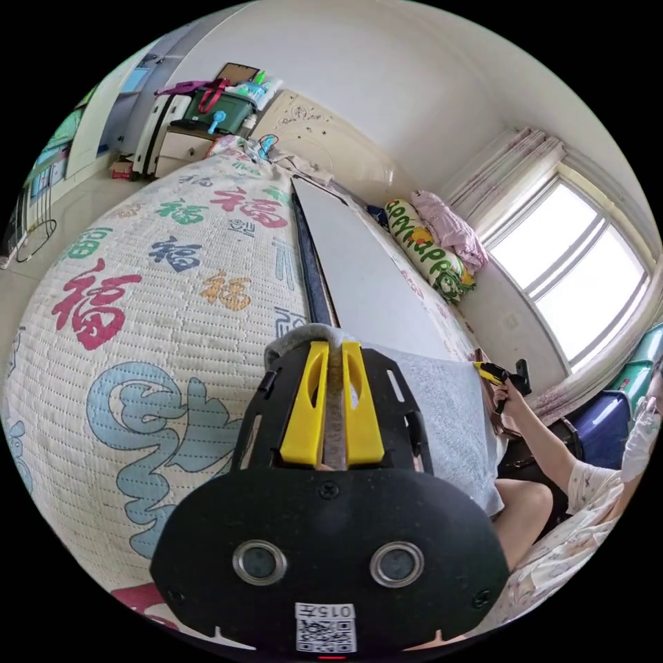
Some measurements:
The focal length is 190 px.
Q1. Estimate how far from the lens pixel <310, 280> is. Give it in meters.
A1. Measured from the camera, pixel <310, 280> is 0.392 m away.

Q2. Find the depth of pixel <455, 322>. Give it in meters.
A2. From the lens, pixel <455, 322> is about 1.257 m away.

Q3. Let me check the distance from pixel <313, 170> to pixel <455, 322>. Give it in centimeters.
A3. The distance separating pixel <313, 170> and pixel <455, 322> is roughly 171.3 cm.

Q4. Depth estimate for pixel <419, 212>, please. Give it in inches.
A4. Pixel <419, 212> sits 61.2 in from the camera.

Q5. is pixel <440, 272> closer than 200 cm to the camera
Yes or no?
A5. yes

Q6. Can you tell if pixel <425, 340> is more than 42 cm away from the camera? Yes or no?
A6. yes

